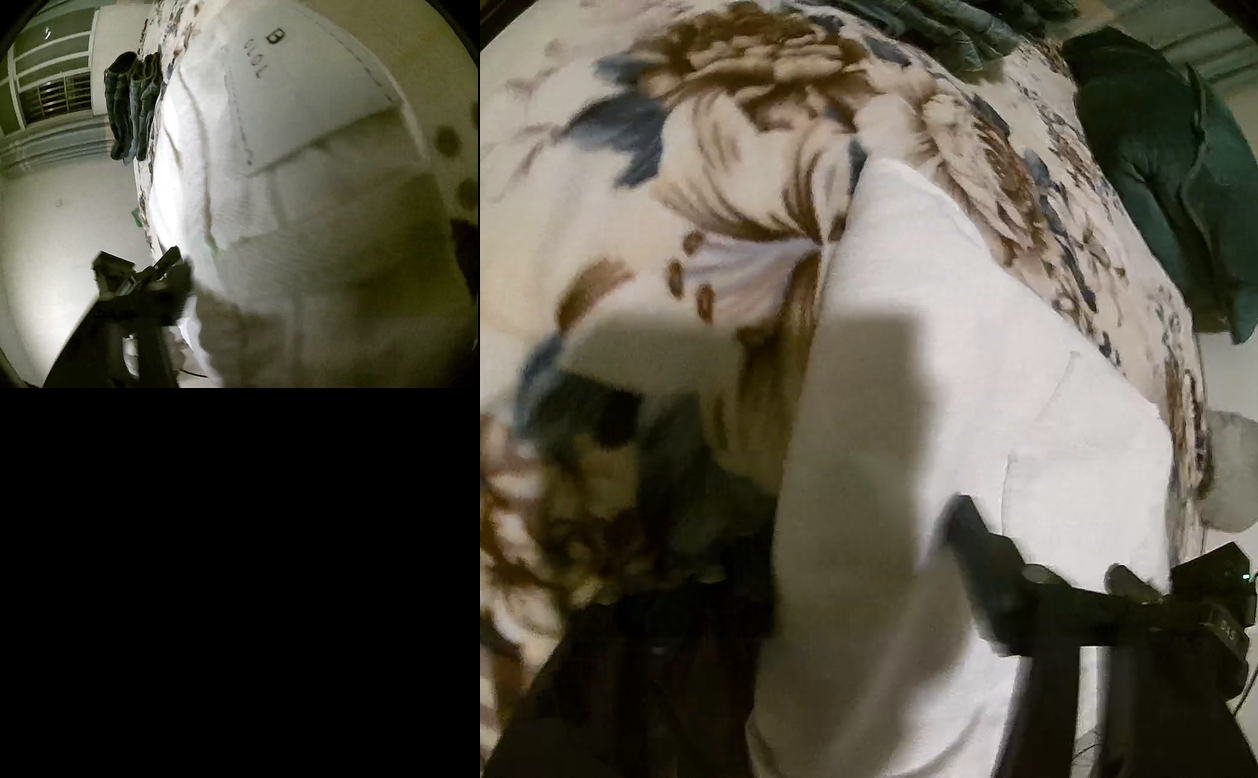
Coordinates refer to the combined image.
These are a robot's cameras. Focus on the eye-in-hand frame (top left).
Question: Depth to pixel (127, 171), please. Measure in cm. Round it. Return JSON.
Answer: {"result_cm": 206}

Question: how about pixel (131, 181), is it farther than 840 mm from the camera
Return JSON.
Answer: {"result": true}

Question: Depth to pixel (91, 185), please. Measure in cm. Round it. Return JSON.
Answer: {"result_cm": 176}

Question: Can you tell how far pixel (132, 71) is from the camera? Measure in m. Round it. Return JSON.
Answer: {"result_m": 0.34}

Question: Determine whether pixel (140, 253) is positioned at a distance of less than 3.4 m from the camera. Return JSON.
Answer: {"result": true}

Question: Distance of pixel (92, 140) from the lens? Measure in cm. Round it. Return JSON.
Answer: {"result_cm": 163}

